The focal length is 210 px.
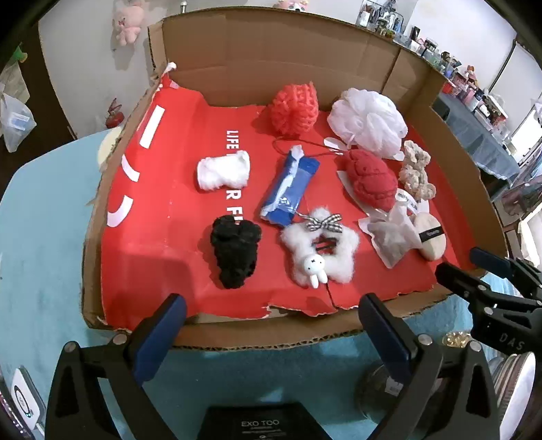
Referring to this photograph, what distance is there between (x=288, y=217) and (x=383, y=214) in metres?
0.094

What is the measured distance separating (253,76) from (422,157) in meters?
0.223

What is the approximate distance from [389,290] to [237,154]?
0.564 ft

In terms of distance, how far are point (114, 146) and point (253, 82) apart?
0.181 meters

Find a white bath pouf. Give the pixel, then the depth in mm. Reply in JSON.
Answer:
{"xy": [370, 119], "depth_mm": 194}

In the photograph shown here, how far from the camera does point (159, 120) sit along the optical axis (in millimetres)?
167

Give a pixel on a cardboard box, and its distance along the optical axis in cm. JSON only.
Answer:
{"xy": [279, 59], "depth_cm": 19.2}

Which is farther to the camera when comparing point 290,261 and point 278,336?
point 290,261

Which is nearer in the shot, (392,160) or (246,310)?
(246,310)

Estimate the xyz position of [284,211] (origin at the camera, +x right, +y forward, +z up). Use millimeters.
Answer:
(10, 159, 6)

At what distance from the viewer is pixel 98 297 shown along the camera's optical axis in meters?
0.076

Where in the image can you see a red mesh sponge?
(294,107)

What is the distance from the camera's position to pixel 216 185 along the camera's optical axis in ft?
0.552

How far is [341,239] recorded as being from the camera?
0.500ft

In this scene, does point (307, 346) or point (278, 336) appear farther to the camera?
point (307, 346)

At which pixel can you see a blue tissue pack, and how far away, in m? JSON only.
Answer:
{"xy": [291, 188], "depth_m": 0.167}

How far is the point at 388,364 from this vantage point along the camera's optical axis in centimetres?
6.1

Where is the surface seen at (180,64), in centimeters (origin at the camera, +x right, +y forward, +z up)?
(-10.2, 17.6, 18.0)

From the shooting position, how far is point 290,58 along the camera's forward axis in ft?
0.630

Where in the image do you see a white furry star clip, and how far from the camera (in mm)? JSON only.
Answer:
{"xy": [320, 249], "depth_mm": 148}

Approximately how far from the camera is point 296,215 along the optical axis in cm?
17.1

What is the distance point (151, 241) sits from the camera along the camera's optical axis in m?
0.129

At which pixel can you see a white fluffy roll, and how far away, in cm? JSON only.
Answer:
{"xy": [224, 170], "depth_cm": 16.5}
